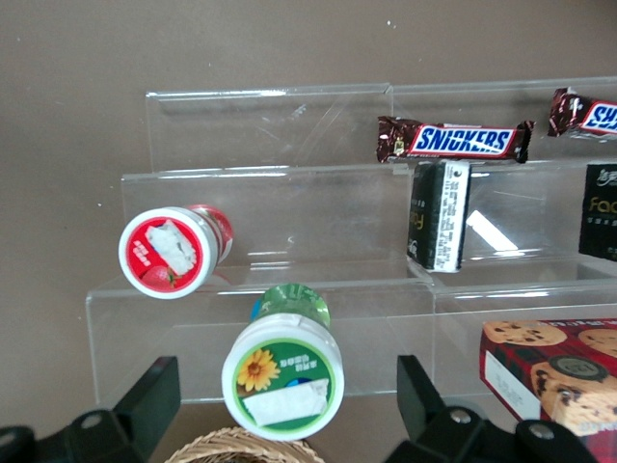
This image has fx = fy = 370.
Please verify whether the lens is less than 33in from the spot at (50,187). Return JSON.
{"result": true}
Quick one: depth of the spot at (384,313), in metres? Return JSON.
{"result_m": 0.253}
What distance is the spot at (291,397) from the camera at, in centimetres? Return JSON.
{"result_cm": 16.3}
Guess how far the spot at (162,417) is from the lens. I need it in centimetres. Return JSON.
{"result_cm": 12.4}
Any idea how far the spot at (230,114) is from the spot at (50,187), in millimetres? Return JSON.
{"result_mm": 203}
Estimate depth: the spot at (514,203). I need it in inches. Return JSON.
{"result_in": 15.2}
